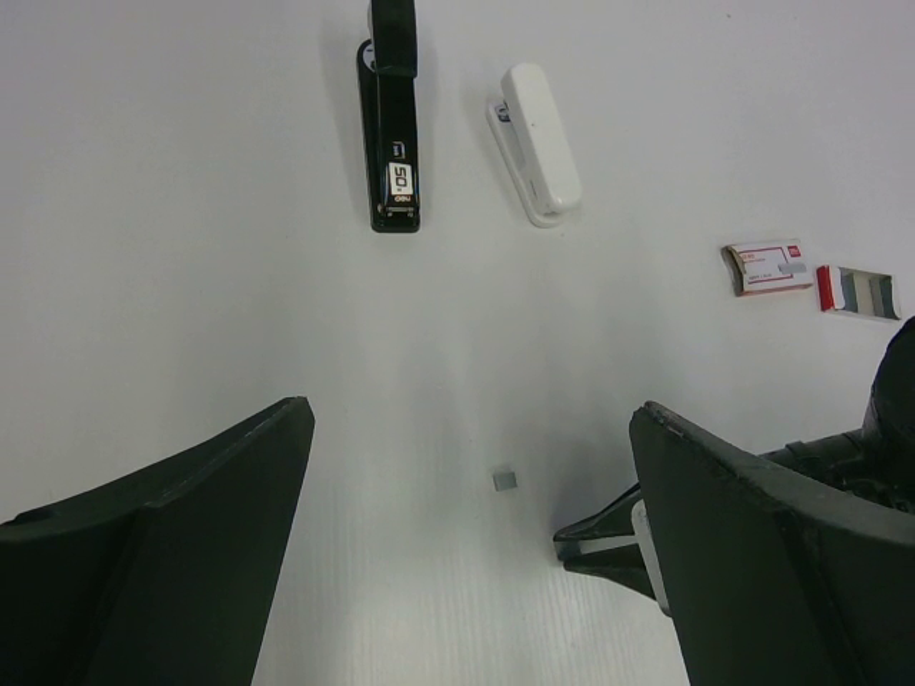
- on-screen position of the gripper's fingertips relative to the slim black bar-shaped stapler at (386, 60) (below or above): below
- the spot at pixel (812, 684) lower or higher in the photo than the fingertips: lower
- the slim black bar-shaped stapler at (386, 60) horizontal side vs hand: left
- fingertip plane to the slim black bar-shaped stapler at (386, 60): 0.268 m
